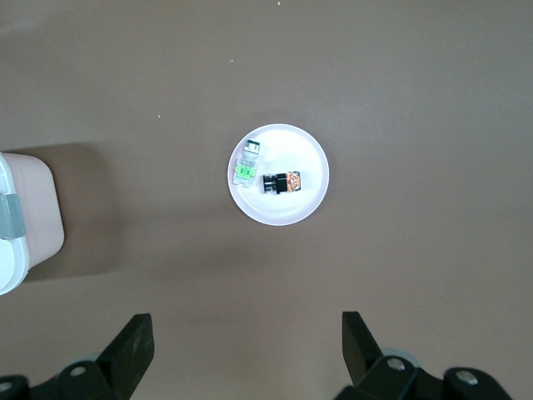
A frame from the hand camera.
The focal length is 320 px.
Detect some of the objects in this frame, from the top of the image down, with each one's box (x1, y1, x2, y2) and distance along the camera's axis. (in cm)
white round plate: [227, 124, 329, 226], 59.2 cm
white plastic container: [0, 153, 64, 295], 51.4 cm

